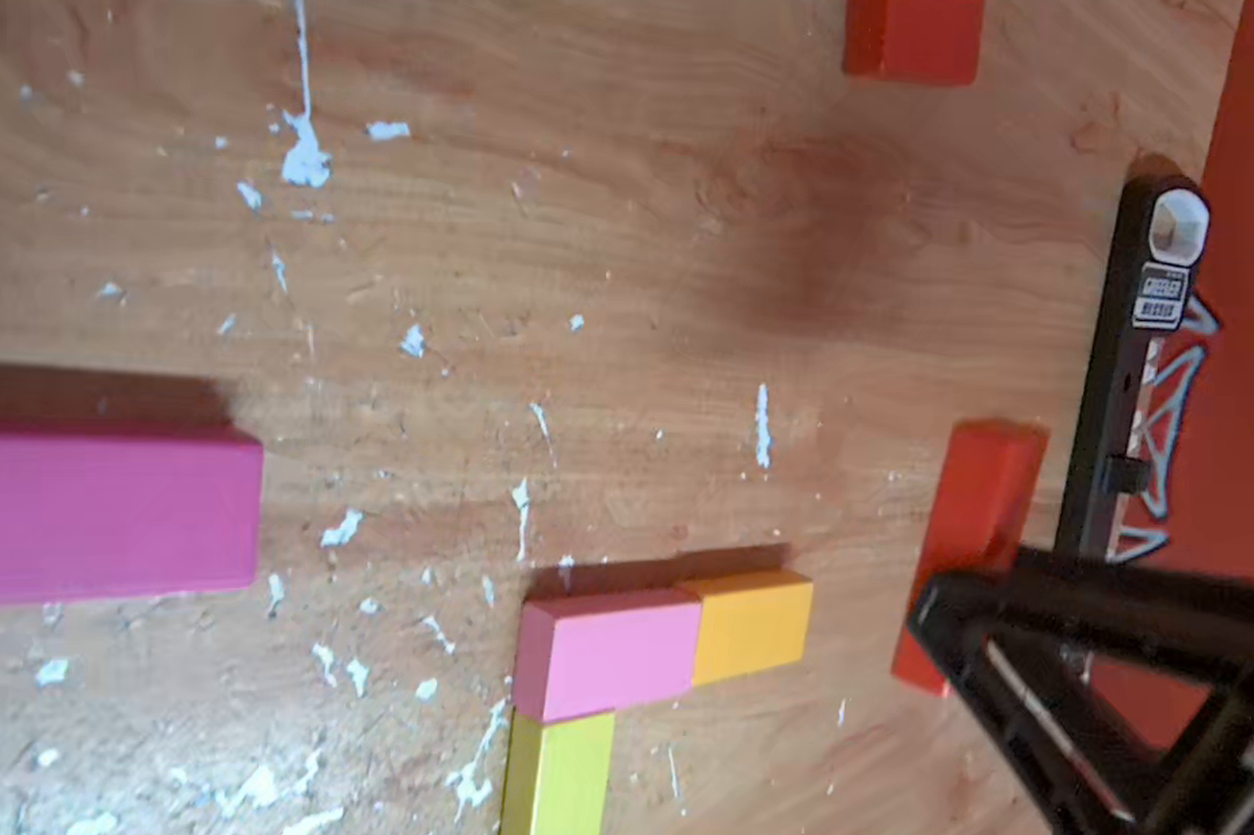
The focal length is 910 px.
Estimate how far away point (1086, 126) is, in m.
0.414
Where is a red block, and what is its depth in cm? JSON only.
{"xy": [910, 23], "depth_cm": 28.7}
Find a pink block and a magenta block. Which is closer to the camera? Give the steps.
Pink block: pixel (603, 649), depth ≈ 25.8 cm
Magenta block: pixel (15, 514), depth ≈ 15.4 cm
Depths: 15.4 < 25.8
Closer to the camera: magenta block
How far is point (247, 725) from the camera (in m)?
0.207
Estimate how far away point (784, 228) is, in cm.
29.2
